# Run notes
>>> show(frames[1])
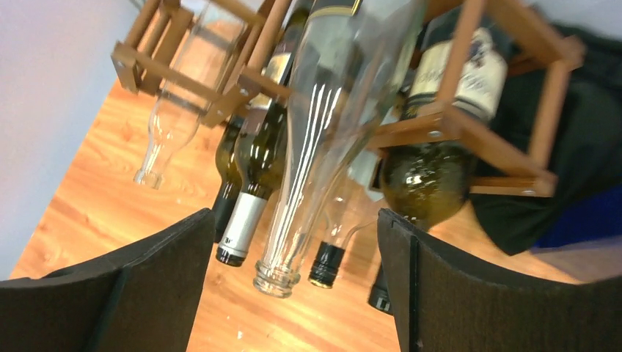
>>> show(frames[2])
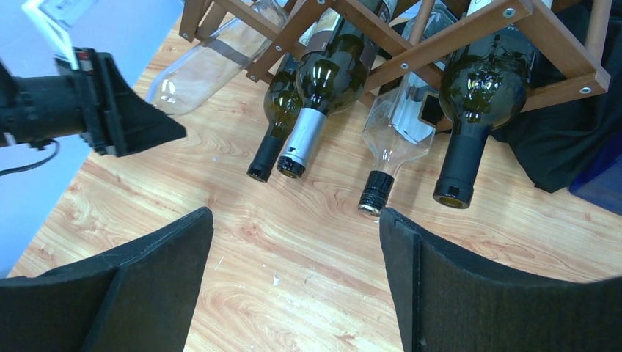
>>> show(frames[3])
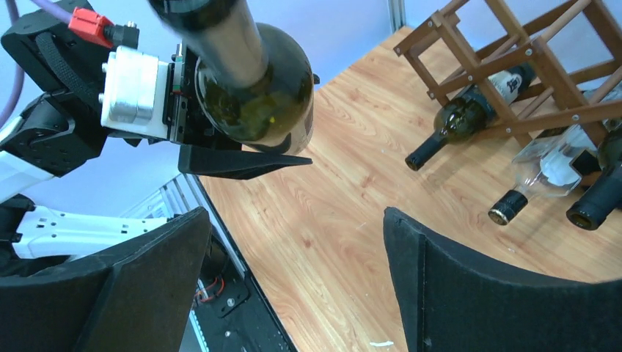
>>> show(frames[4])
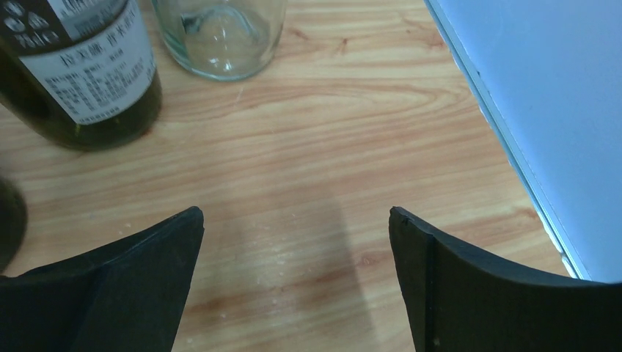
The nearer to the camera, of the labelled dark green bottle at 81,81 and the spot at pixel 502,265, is the spot at pixel 502,265.
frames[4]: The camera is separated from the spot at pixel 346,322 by 17.7 centimetres.
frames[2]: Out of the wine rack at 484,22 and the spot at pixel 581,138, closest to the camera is the wine rack at 484,22.
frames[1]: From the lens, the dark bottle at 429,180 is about 24.8 centimetres away.
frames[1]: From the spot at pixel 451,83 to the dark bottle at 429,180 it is 7.9 centimetres.
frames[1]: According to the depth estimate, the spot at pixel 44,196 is 63.9 centimetres from the camera.
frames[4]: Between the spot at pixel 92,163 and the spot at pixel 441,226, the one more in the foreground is the spot at pixel 92,163.
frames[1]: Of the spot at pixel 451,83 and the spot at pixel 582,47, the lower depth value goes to the spot at pixel 451,83.
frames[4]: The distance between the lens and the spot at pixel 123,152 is 18.6 centimetres.
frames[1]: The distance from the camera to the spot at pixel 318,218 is 22.7 centimetres.
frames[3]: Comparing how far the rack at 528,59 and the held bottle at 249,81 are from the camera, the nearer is the held bottle.
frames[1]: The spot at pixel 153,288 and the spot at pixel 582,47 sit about 42.3 centimetres from each other.
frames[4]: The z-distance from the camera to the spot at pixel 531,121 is 30.1 centimetres.
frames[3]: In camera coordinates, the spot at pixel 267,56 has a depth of 16.8 centimetres.
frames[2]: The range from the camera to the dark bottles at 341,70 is 31.5 centimetres.
